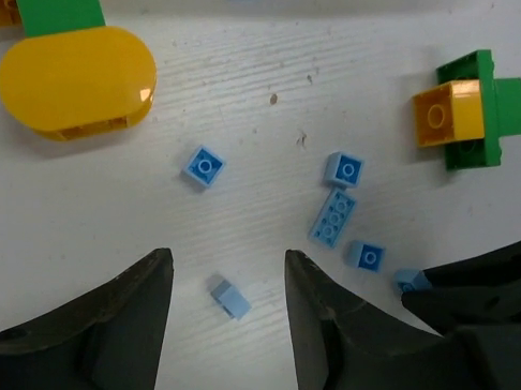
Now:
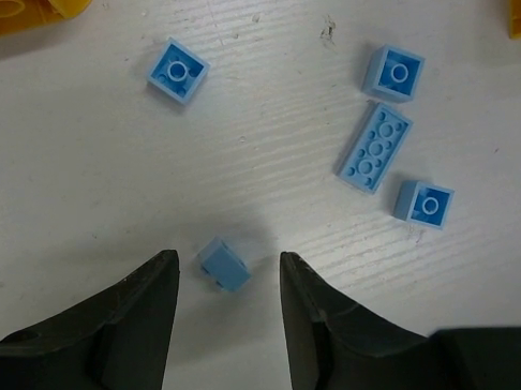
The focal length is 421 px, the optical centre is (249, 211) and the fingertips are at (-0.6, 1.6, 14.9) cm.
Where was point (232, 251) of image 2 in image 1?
[237, 288]
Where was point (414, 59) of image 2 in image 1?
[357, 161]
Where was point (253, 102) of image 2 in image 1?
[252, 186]
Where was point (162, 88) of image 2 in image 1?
[193, 176]
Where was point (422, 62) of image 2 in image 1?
[363, 163]
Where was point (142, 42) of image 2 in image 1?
[178, 144]
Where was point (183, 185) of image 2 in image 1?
[203, 242]
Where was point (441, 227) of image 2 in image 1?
[378, 273]
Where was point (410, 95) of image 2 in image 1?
[355, 184]
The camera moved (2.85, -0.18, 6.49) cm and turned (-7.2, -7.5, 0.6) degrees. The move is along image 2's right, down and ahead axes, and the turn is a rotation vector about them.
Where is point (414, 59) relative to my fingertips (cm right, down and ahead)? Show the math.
Same point in image 1: (357, 161)
Lens distortion: small
Without the rotation = (357, 161) rotated by (7.2, 7.5, -0.6) degrees = (421, 101)
Parallax in y = 101 − 59 = 42 px
Pixels from centre = 101 − 211 = -110 px
Depth = (focal length × move down − pixels from centre × move ahead) ÷ parallax = (421 × (-0.18) − (-110) × 6.49) ÷ 42 = (-75.78 − (-713.9)) ÷ 42 = 638.12 ÷ 42 = 15.2 cm
Right of the camera = (x − centre x) × depth ÷ focal length = (414 − 249) × 15.2 ÷ 421 = 6.0 cm
Down from the camera = (y − centre y) × depth ÷ focal length = (59 − 211) × 15.2 ÷ 421 = -5.5 cm
Offset = (right, down, depth) − fingertips = (6.0, -5.5, 15.2) − (-0.6, 1.6, 14.9) = (6.6, -7.1, 0.3) cm
Would closing now pinch that exact spot? no
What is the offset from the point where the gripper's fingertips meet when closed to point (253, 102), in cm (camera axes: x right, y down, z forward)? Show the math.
Same point in image 1: (252, 186)
Lens distortion: small
Without the rotation = (252, 186) rotated by (7.2, 7.5, -0.6) degrees = (307, 131)
Parallax in x = 307 − 253 = 54 px
Pixels from centre = 307 − 249 = 58 px
Depth = (focal length × move right − pixels from centre × move ahead) ÷ parallax = (421 × 2.85 − 58 × 6.49) ÷ 54 = (1199.85 − 376.42) ÷ 54 = 823.43 ÷ 54 = 15.2 cm
Right of the camera = (x − centre x) × depth ÷ focal length = (253 − 249) × 15.2 ÷ 421 = 0.1 cm
Down from the camera = (y − centre y) × depth ÷ focal length = (102 − 211) × 15.2 ÷ 421 = -3.9 cm
Offset = (right, down, depth) − fingertips = (0.1, -3.9, 15.2) − (-0.6, 1.6, 14.9) = (0.7, -5.5, 0.3) cm
Would closing now pinch that exact spot? no
